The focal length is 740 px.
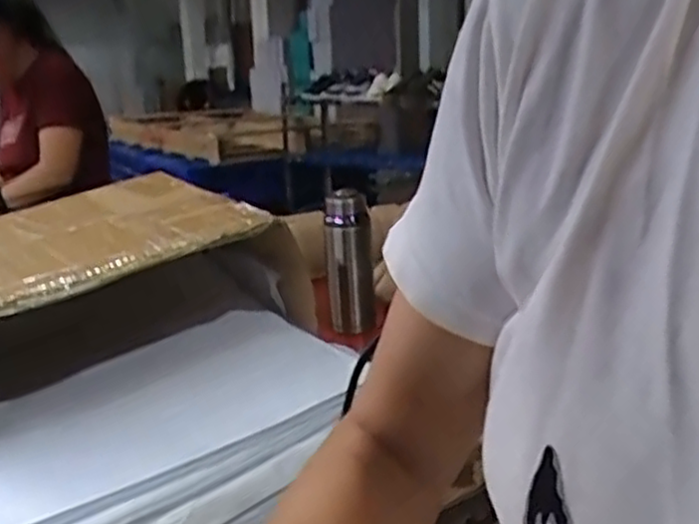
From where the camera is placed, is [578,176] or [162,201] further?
[162,201]

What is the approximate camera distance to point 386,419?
34.4 cm

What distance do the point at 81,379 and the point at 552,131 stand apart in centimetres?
72.2

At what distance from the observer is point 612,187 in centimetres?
22.2

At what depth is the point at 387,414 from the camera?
345 millimetres

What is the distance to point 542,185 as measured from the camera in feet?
0.791

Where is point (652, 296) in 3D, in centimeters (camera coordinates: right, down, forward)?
(8.8, 1.0, 21.5)

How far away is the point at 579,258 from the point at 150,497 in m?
0.517

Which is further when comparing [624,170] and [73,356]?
[73,356]

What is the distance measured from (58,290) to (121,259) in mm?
78

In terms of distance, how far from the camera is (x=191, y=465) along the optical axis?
0.671m

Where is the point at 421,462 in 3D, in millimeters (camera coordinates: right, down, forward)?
(33, 91, 336)

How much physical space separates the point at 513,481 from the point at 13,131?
2243 millimetres

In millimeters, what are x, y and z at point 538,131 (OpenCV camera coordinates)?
(61, -42, 239)

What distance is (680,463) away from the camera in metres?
0.213

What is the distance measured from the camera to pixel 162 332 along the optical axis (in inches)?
34.63

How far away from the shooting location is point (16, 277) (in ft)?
2.328

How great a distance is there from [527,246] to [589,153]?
3.8cm

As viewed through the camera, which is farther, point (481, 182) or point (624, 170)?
point (481, 182)

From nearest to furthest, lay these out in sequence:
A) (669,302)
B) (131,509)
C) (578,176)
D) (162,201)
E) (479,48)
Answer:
1. (669,302)
2. (578,176)
3. (479,48)
4. (131,509)
5. (162,201)

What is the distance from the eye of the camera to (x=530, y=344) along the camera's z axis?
25.2cm

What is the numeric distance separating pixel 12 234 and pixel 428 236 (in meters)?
0.647

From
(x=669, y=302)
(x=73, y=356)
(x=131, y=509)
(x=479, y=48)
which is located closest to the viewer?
(x=669, y=302)
